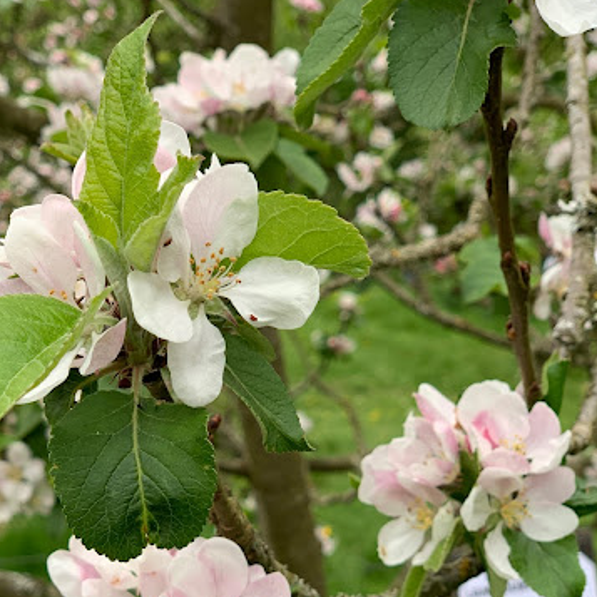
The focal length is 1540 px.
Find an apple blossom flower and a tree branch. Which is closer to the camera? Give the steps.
Apple blossom flower: at (214, 281), depth ≈ 33.6 cm
Tree branch: at (505, 223), depth ≈ 43.1 cm
Depths: 33.6 < 43.1
Answer: apple blossom flower
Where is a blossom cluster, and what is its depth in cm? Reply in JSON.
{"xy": [168, 281], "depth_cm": 32.5}
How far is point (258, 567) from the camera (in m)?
0.390
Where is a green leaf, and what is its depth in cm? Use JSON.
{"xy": [124, 144], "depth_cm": 32.3}
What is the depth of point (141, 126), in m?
0.322
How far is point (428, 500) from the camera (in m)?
0.444
